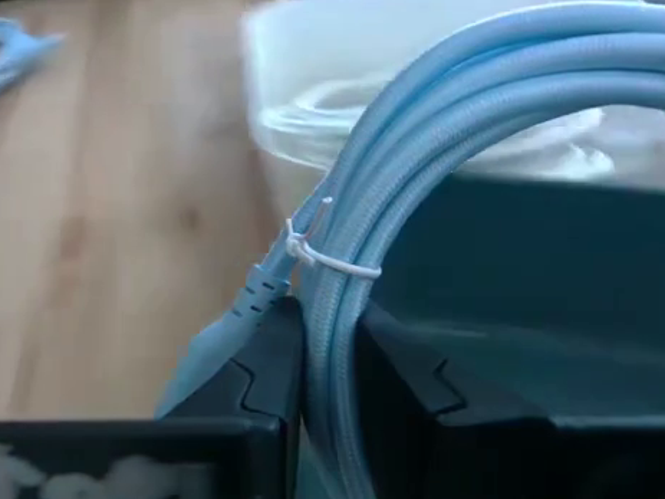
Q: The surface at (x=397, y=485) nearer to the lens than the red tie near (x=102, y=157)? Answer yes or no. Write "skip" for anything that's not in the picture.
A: skip
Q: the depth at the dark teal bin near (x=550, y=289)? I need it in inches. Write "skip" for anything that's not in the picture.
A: 6.9 in
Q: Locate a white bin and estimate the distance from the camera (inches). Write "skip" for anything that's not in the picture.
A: (x=306, y=61), 10.5 in
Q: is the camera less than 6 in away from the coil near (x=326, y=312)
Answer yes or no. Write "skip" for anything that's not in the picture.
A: yes
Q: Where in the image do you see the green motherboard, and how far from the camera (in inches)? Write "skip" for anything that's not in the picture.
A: skip
